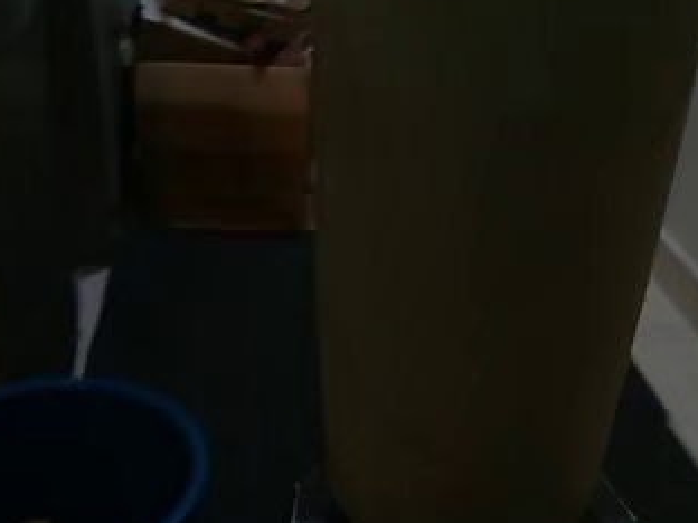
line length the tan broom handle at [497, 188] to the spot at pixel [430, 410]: 1.7 cm
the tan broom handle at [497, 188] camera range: 6.0 cm
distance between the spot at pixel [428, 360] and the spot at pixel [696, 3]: 3.1 cm
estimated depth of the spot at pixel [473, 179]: 6.0 cm
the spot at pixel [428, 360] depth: 6.3 cm
